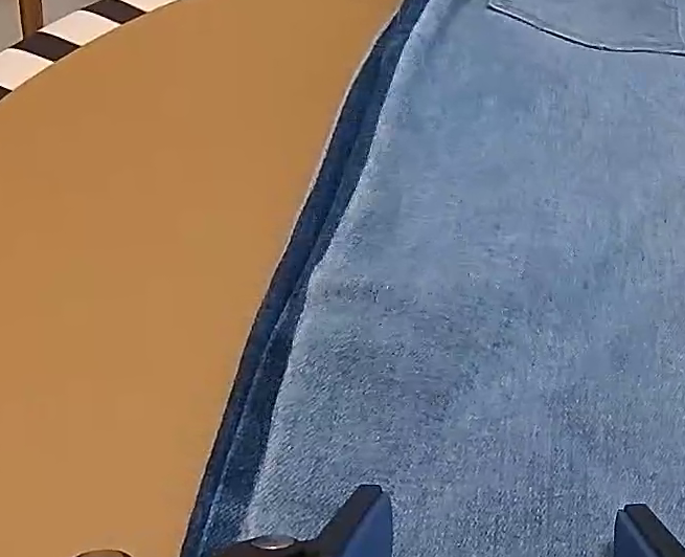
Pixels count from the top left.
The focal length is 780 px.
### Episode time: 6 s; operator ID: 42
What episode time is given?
The episode time given is 6 s.

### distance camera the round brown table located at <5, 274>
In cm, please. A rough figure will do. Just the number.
19

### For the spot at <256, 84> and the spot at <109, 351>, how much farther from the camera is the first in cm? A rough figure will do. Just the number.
9

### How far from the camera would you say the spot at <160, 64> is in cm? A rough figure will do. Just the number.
27

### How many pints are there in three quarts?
There are six pints in three quarts.

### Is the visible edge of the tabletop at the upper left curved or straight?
The visible edge of the tabletop is curved.

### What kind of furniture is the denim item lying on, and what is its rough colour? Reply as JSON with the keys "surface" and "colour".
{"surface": "table", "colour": "tan"}

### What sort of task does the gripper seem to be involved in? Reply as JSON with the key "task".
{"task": "handling a piece of clothing, perhaps to fold it or lay it flat"}

